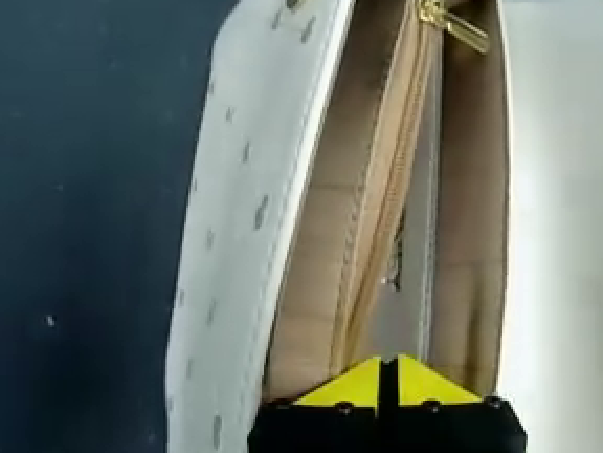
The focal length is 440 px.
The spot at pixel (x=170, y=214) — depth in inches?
It's about 7.6 inches away.
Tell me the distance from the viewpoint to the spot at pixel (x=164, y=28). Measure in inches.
The depth is 8.0 inches.
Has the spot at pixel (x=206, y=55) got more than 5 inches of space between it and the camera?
Yes
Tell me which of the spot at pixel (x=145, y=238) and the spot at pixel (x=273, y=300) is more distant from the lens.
The spot at pixel (x=145, y=238) lies farther out.
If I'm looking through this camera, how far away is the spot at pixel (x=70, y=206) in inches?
7.0 inches from the camera.
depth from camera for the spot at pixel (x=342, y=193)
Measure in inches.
Roughly 3.9 inches.
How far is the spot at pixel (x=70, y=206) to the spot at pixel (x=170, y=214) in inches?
I get 1.9 inches.
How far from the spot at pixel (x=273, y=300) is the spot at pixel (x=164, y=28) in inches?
approx 6.8 inches
